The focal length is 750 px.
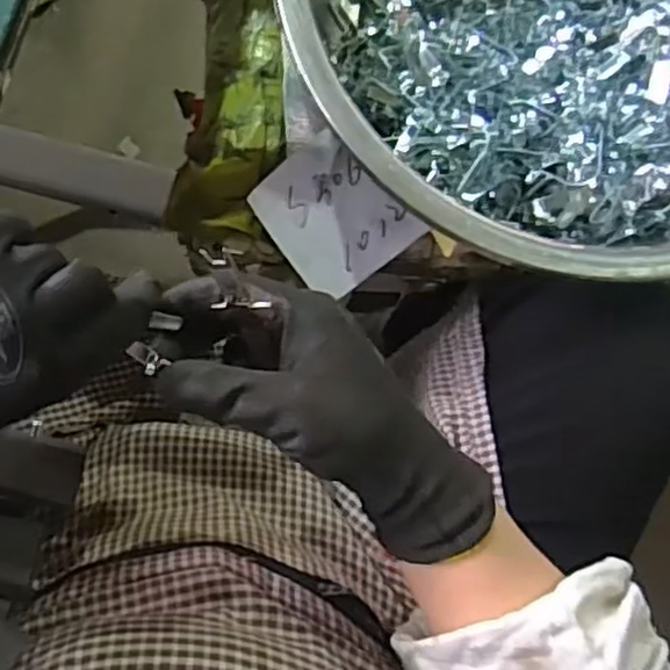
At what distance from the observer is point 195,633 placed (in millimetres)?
345

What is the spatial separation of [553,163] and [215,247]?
0.229m

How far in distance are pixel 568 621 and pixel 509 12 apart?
416 mm

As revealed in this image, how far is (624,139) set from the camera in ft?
1.579

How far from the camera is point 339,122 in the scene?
0.429 meters

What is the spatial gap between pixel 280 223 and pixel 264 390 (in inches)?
9.63

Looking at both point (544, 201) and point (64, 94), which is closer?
point (544, 201)

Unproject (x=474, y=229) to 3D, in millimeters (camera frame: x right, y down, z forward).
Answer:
(74, -60, 439)

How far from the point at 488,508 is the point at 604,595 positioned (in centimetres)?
6.6

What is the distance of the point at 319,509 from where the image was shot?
49.2cm

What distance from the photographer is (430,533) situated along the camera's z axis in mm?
332

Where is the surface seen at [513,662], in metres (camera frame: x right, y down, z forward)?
(0.071, 0.138, 0.336)

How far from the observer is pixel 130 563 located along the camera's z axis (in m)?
0.394

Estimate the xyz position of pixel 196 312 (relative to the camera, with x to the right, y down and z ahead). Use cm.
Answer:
(-6.5, -1.0, 33.5)

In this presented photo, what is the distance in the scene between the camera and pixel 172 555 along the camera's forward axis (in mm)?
397

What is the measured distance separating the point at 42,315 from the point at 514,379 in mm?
331

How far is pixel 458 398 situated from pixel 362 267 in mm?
111

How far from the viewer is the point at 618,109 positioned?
0.486 metres

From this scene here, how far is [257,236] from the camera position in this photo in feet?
1.750
